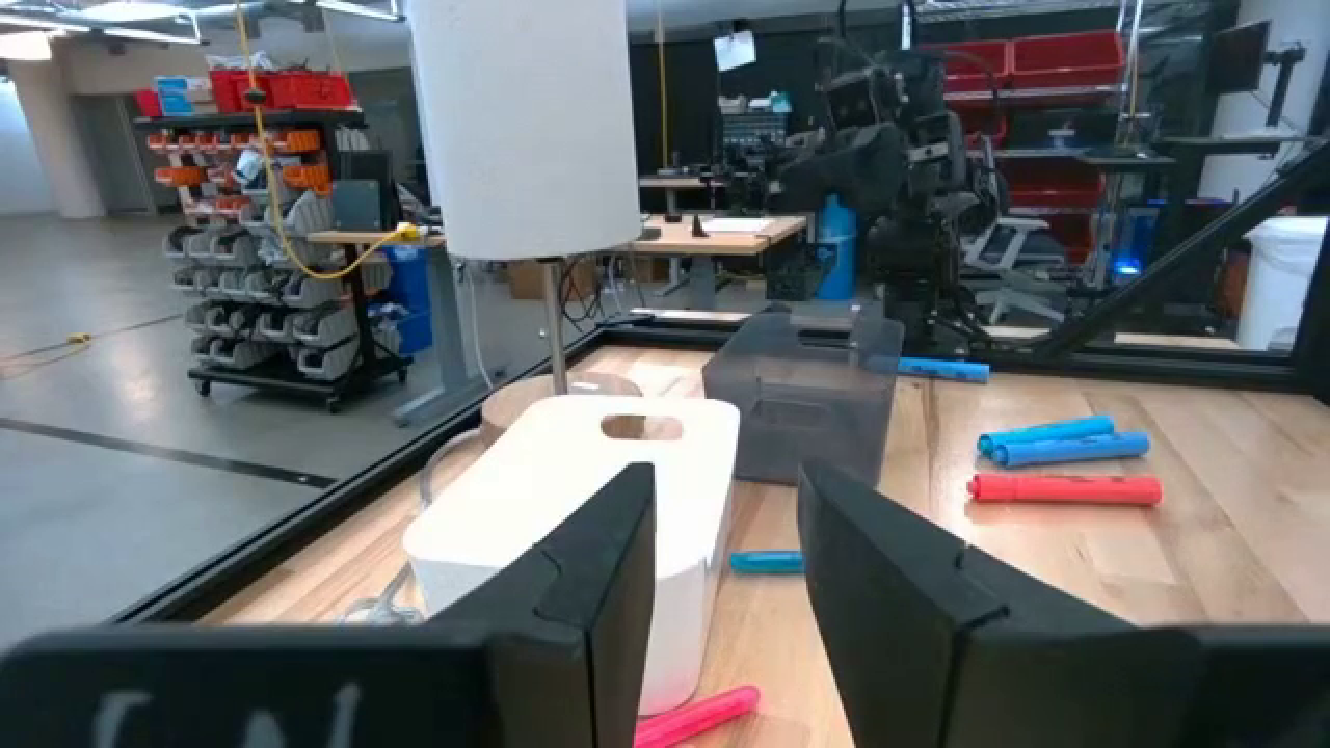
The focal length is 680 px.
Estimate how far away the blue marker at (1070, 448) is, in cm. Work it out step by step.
Physical size: about 12.5 cm
Edge pixels: (990, 456), (1147, 442)
Size in the image = sqrt((1147 - 990)^2 + (456 - 442)^2) = 158 px
Depth = focal length * physical size / size in the image = 680 * 12.5 / 158 = 53.8 cm
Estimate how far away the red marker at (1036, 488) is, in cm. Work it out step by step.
Physical size: about 12.3 cm
Edge pixels: (967, 488), (1160, 490)
Size in the image = sqrt((1160 - 967)^2 + (490 - 488)^2) = 193 px
Depth = focal length * physical size / size in the image = 680 * 12.3 / 193 = 43.3 cm
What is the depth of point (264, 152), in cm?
254.3
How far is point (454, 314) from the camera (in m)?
3.055
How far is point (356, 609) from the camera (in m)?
0.382
